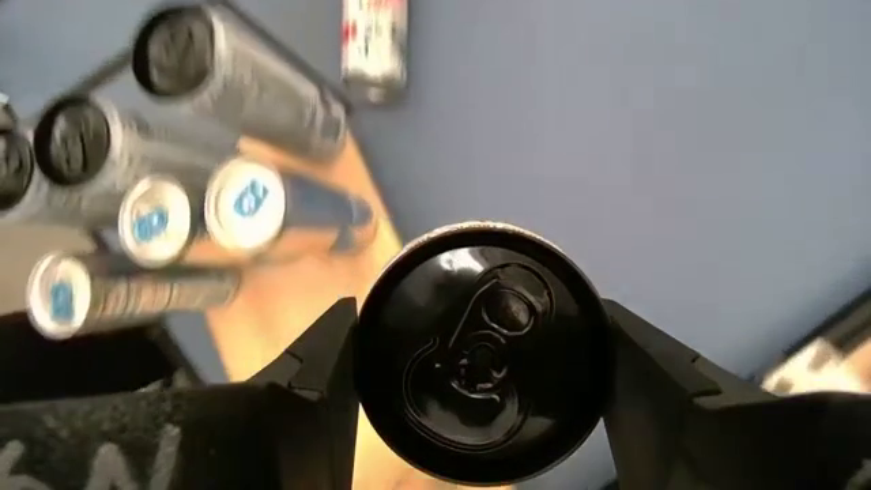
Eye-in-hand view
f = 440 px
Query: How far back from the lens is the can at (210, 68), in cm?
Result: Roughly 22.5 centimetres.
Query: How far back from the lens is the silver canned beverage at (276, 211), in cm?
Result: Roughly 23.1 centimetres.
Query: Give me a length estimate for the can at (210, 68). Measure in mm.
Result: I make the can at (210, 68) about 149 millimetres.
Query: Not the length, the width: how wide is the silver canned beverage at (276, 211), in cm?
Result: 4.6 centimetres wide.
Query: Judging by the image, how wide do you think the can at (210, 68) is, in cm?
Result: 5.8 centimetres wide.
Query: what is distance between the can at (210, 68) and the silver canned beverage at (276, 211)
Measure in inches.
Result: Approximately 3.2 inches.
